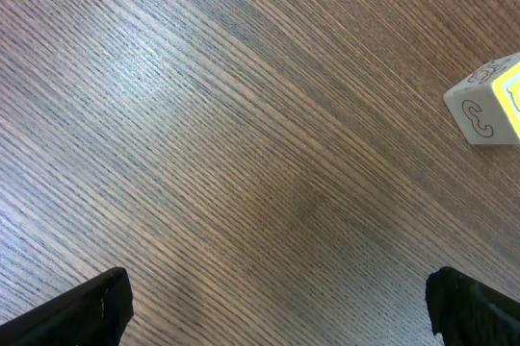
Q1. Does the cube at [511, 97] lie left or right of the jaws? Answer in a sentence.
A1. Compared with the jaws, the cube at [511, 97] is off to the right.

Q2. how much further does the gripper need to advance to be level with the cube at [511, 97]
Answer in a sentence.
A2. The forward distance from the fingertips along the tool axis to the cube at [511, 97] is 5.5 cm.

